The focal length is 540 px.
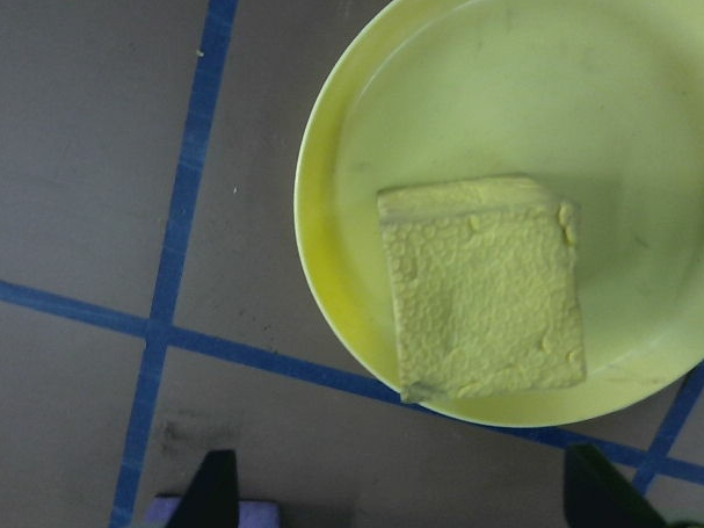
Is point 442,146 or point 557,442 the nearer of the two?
point 442,146

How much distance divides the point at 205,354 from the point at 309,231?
80 millimetres

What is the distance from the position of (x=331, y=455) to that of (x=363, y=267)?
97 mm

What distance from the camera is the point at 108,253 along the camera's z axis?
227 millimetres

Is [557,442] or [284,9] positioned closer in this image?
[284,9]

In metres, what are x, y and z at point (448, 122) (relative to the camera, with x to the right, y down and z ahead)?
(0.037, -0.054, 0.205)

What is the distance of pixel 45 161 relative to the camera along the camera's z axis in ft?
0.706

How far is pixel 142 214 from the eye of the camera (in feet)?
0.725

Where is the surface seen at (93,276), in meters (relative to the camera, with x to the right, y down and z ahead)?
(-0.110, 0.005, 0.230)

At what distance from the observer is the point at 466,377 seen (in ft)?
0.549

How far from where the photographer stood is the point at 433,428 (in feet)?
0.817

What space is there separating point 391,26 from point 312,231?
0.259 feet

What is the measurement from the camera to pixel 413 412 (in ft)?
0.810

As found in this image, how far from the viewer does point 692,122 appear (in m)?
0.202

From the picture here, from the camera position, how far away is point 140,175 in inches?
8.51

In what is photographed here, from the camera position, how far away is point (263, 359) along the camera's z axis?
240 mm

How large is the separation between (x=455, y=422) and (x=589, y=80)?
0.156m

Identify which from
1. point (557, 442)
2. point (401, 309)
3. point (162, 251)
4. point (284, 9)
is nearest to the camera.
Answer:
point (401, 309)

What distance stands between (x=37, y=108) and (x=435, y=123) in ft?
0.507

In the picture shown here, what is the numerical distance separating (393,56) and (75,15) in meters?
0.119

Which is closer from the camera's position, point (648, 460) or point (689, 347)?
point (689, 347)

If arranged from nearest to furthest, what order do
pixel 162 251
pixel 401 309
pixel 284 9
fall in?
pixel 401 309
pixel 284 9
pixel 162 251

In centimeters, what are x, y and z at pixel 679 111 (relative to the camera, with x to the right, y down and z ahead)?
(12.4, -5.8, 20.1)
